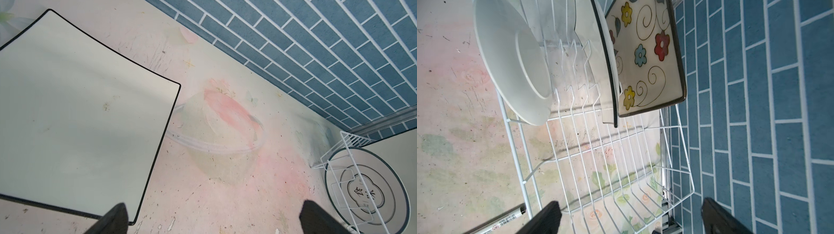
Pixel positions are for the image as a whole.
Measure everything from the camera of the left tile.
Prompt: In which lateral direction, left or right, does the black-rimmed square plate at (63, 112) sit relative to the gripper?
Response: Left

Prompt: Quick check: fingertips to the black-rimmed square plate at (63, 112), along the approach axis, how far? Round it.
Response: 0.15 m

